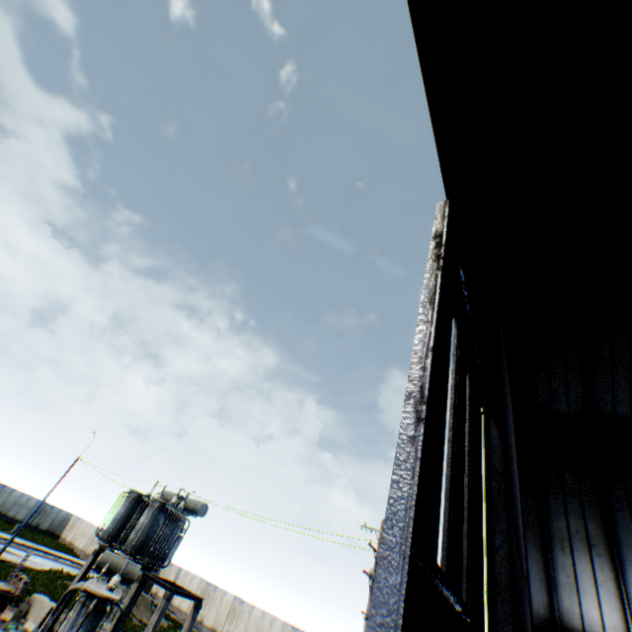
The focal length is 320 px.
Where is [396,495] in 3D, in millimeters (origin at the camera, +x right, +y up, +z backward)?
(650, -1447, -2551)

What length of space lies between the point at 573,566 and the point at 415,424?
32.6ft

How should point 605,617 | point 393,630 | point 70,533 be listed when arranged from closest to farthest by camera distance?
point 393,630 < point 605,617 < point 70,533

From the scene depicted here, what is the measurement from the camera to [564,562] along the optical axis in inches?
337

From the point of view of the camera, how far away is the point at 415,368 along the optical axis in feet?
11.1

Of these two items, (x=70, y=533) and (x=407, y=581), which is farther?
(x=70, y=533)

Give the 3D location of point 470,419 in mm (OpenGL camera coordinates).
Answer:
(3017, -2014, -6168)

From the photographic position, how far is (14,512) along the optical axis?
42.8 metres

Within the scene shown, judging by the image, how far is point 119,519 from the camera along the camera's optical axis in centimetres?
1856

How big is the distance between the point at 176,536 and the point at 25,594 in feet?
32.4

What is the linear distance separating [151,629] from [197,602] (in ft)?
7.95

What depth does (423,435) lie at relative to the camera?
2.83 m

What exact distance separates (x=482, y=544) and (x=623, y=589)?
18.8 ft

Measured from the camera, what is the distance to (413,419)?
2.97 meters

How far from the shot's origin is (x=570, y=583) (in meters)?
8.32

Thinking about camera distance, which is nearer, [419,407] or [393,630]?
[393,630]

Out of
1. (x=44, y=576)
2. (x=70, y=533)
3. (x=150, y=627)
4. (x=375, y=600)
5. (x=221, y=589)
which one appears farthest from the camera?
(x=70, y=533)

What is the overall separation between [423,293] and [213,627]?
40.5 m

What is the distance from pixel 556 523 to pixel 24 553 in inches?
1736

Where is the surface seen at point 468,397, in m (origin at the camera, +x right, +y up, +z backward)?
(3.14, -1.68, -6.50)

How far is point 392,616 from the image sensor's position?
2037mm

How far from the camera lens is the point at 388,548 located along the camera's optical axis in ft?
7.59

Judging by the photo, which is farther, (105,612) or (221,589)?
(221,589)
